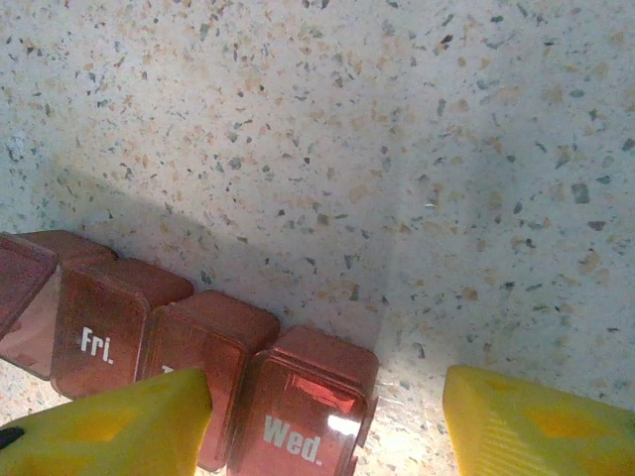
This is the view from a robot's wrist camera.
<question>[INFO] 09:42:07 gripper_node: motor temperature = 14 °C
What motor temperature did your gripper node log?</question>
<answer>14 °C</answer>
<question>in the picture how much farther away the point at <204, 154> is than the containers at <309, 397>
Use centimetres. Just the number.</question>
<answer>2.2</answer>
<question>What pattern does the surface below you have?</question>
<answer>Multicoloured speckles</answer>
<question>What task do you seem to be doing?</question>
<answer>Handling a pill organizer</answer>
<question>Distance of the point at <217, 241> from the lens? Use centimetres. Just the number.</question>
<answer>11.2</answer>
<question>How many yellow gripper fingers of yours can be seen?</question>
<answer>Two yellow gripper fingers can be seen.</answer>
